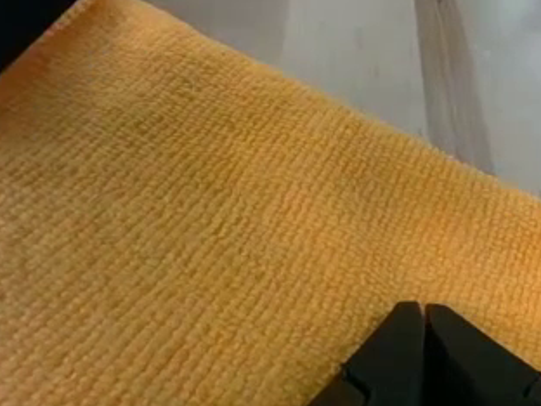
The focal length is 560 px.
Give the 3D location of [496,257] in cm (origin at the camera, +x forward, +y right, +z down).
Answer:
(12.0, 5.1, 1.2)

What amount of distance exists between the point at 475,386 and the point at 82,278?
0.230 feet

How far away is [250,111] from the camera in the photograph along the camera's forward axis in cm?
13.6

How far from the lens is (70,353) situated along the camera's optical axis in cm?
9.6

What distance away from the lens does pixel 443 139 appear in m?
0.155

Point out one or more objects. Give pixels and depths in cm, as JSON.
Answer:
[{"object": "flat orange towel", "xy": [392, 268], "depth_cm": 11.5}]

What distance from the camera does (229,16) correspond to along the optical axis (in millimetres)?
175

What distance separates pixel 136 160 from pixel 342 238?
4.6 centimetres

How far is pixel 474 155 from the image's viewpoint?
153mm

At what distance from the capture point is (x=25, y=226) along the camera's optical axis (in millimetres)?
110

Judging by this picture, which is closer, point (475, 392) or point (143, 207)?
point (475, 392)

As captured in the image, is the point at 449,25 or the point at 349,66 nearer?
the point at 349,66

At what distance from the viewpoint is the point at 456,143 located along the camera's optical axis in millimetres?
155

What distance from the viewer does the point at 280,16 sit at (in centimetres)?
18.0

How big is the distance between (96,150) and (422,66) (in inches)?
4.11

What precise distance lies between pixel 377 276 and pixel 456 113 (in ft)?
0.244

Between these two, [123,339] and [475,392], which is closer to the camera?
[475,392]

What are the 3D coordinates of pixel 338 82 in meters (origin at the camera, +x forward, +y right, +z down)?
(0.164, 0.020, -0.035)
